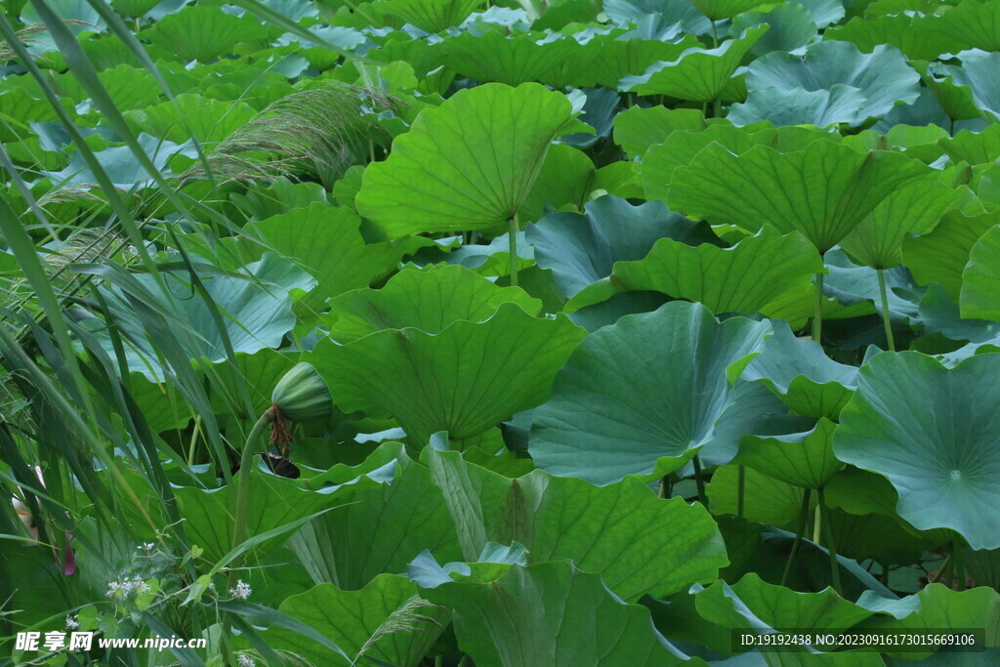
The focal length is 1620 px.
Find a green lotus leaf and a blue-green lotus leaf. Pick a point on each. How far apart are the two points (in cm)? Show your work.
Green lotus leaf: at (576, 526), depth ≈ 214.9 cm
Blue-green lotus leaf: at (643, 393), depth ≈ 247.4 cm
Difference in the image plane ≈ 20.2 cm
Depth difference = 247.4 - 214.9 = 32.5 cm
Distance = sqrt(difference in the image plane^2 + depth difference^2) = sqrt(20.2^2 + 32.5^2) = 38.3 cm
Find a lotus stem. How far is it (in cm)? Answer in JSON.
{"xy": [247, 482], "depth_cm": 206.2}
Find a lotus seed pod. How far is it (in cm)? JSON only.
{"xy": [303, 395], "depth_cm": 237.9}
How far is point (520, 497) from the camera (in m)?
2.16
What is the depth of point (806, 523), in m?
2.52
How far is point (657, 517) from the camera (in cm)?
214.5
